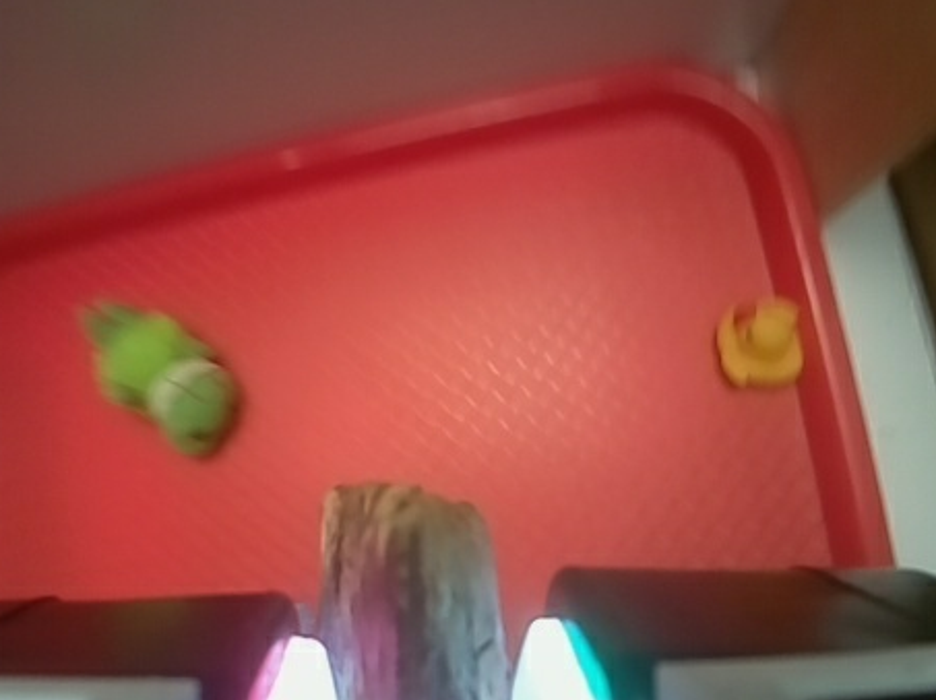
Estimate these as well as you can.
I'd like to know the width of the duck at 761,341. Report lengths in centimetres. I'd say 2.8 centimetres.
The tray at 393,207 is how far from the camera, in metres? That's 0.286 metres.
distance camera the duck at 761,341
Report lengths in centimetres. Close to 24.1 centimetres.
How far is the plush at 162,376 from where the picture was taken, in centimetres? Looks like 26.8 centimetres.
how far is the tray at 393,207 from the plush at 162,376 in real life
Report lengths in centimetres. About 11.7 centimetres.
